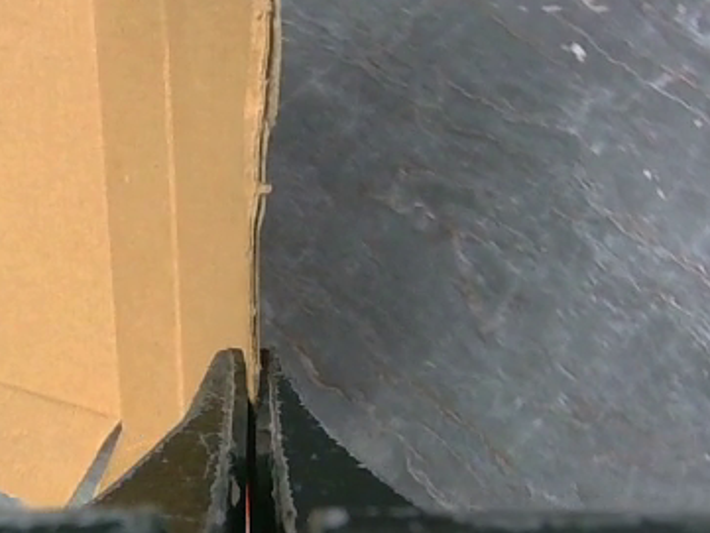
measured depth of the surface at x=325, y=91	357 mm.
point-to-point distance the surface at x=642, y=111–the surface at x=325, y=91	145 mm.
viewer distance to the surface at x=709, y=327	365 mm.
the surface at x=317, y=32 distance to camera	358 mm.
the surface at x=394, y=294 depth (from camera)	354 mm.
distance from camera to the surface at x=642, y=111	368 mm.
